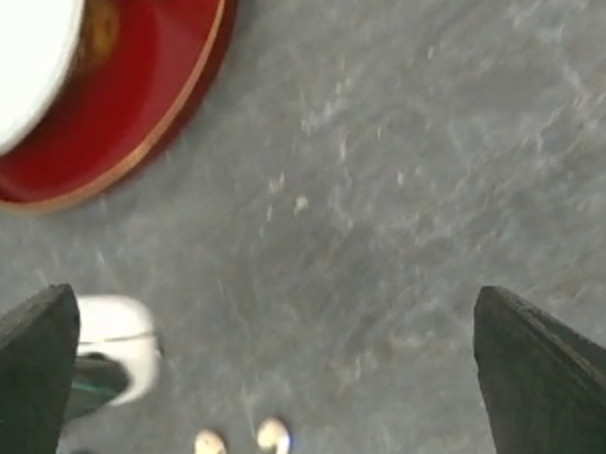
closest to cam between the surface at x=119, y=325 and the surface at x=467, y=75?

The surface at x=119, y=325.

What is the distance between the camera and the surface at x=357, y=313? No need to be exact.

44 cm.

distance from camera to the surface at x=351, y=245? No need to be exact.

45 cm.

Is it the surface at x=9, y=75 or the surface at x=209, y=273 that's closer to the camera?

The surface at x=209, y=273.

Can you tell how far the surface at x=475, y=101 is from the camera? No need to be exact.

44 cm.

